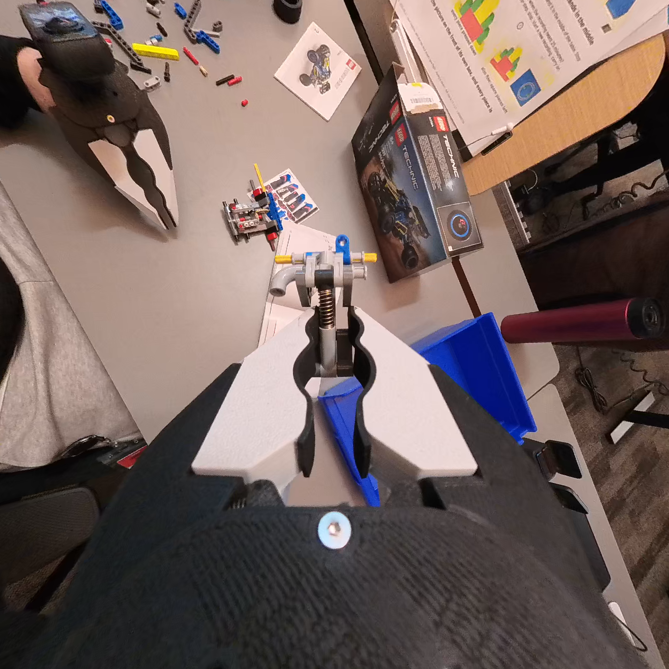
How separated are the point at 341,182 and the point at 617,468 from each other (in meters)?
2.483

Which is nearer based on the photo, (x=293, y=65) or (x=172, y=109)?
(x=172, y=109)

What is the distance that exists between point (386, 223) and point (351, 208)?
7.3 cm

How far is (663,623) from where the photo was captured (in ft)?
5.961

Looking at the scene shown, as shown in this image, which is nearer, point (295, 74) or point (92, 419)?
point (92, 419)

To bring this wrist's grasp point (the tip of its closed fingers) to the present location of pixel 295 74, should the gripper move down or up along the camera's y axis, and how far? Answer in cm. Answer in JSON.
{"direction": "up", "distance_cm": 41.2}

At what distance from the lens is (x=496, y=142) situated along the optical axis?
39.4 cm

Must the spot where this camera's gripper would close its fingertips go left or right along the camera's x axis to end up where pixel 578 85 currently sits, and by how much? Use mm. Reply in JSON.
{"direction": "right", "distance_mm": 288}

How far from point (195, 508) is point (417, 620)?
0.043 meters

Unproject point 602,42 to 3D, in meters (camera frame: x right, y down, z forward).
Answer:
(0.296, -0.323, 0.310)

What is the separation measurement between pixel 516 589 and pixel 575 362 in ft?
7.292

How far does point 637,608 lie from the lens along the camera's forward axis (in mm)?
716

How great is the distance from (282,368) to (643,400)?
9.266ft

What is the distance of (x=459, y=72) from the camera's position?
1.279 ft

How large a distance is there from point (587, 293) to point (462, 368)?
598 millimetres

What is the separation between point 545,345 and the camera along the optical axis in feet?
2.063

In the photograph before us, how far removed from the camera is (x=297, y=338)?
106mm

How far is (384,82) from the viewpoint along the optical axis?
380 millimetres

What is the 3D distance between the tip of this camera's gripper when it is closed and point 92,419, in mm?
455

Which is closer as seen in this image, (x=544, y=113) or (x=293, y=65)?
(x=544, y=113)

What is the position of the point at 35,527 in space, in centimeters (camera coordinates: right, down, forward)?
(-36.4, 23.4, 34.1)

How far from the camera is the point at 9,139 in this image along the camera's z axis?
13.13 inches

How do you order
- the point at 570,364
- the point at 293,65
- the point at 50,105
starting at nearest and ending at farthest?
the point at 50,105, the point at 293,65, the point at 570,364

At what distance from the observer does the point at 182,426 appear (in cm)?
7.3

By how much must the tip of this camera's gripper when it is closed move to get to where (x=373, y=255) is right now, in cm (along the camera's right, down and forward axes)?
(2.2, -2.9, 0.3)

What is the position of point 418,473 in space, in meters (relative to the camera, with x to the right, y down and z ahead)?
(0.019, 0.031, 0.063)

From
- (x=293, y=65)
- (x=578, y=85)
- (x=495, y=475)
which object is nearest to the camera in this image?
(x=495, y=475)
